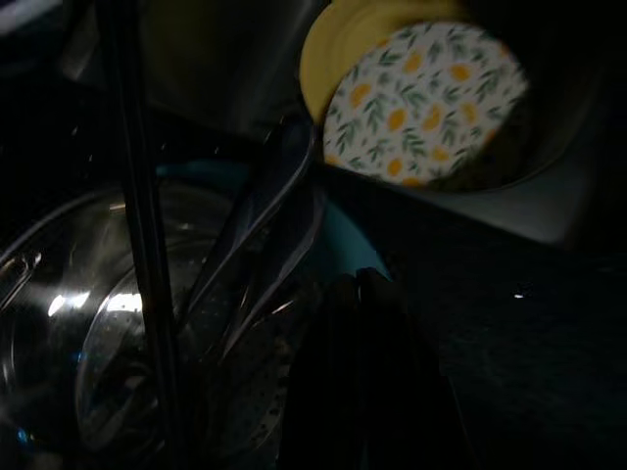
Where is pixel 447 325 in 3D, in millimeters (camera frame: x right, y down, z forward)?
(63, 46, 194)

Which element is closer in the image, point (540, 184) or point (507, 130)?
point (540, 184)

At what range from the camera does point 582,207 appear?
21.5 centimetres

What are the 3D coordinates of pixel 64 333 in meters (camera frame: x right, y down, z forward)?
(-0.123, 0.049, 0.191)

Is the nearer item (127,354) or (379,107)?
(127,354)

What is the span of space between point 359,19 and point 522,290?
375 mm

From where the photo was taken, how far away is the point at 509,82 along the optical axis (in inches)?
13.48

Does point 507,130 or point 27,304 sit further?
point 507,130

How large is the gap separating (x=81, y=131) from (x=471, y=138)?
1.064 feet

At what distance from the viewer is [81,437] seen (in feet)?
0.62

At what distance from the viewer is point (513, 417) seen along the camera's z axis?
176 millimetres

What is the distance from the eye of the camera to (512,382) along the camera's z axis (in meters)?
0.18

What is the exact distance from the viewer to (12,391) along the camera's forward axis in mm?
182

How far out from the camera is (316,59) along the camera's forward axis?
457mm

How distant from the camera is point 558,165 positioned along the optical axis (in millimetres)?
229

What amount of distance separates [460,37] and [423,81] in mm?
45

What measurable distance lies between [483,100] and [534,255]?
20.5 cm

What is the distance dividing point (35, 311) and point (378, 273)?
170mm

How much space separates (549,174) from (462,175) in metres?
0.14

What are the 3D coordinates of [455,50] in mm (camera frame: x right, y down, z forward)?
(119, -157, 342)

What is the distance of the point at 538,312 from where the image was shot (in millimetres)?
188
